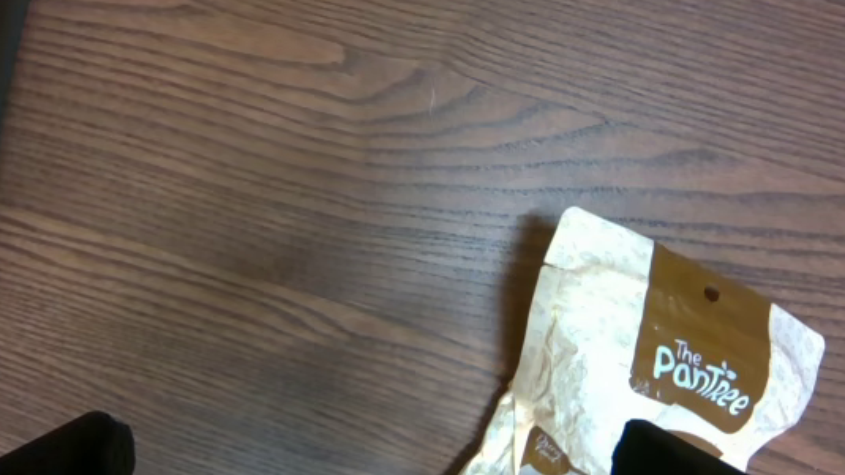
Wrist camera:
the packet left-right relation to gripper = right
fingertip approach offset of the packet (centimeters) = 10.0
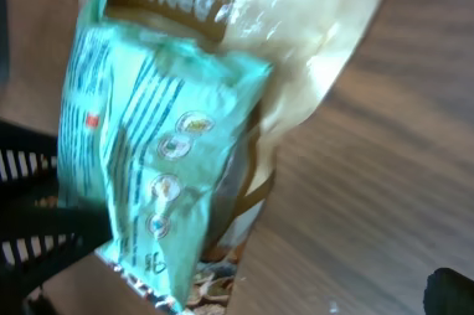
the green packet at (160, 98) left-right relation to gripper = left
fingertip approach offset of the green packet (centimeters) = 5.4
